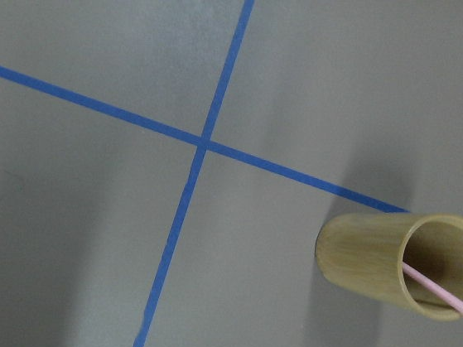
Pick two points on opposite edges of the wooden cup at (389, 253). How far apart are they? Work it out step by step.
Physical size ≈ 7.4 cm
Opposite edges: (388, 301), (390, 213)
Size in pixels = √((390 - 388)² + (301 - 213)²) = 88 px
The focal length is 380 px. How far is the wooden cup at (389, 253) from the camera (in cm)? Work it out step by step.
Depth = focal length · physical size / size in pixels = 380 · 7.4 / 88 = 32.0 cm
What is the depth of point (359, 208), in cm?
42.2
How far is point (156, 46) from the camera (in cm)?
39.1
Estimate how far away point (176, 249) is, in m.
0.39
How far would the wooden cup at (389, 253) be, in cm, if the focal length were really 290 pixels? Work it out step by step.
Depth = focal length · physical size / size in pixels = 290 · 7.4 / 88 = 24.4 cm
